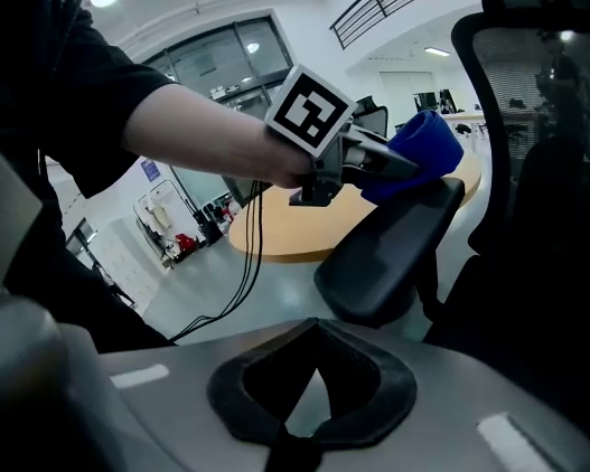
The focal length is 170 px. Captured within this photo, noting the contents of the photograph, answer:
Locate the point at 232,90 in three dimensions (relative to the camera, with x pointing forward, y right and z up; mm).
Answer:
(3031, -1501, 3231)

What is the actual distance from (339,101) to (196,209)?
13.367ft

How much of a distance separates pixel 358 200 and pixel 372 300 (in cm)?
32.4

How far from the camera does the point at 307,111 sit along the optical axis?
13.1 centimetres

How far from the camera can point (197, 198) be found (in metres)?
3.614

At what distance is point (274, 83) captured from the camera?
10.545 ft

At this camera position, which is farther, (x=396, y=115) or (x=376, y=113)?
(x=396, y=115)

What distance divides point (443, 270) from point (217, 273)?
8.178 feet

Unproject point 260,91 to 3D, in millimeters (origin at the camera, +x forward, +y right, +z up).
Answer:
(3219, -902, 3334)

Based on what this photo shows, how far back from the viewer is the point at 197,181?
3524 mm

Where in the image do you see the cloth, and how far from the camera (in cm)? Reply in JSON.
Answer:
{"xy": [424, 150], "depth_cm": 15.4}

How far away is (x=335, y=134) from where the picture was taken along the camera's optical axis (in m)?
0.141

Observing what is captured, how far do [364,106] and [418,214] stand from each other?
201.2 centimetres

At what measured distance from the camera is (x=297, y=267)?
1664 millimetres

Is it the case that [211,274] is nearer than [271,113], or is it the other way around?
[271,113]

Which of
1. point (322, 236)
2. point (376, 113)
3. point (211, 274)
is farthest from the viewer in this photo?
point (211, 274)

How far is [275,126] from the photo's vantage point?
14.6cm

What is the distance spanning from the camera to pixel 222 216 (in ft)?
12.387
